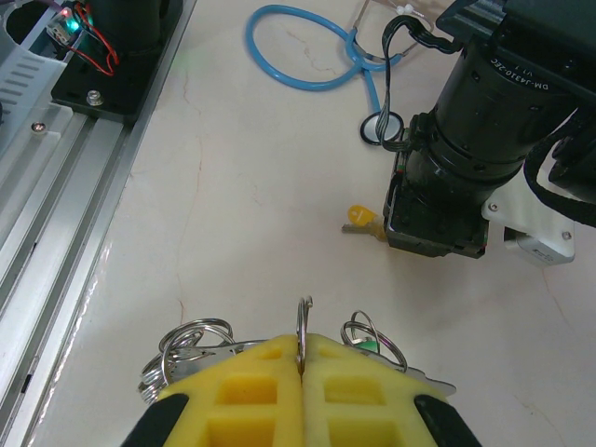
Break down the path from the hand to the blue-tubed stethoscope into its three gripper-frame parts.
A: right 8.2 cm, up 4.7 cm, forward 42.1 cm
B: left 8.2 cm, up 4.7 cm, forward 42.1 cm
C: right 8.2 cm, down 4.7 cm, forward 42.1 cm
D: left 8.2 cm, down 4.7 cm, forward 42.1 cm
A
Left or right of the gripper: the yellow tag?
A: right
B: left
A
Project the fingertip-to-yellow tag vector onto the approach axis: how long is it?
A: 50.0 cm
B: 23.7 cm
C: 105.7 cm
B
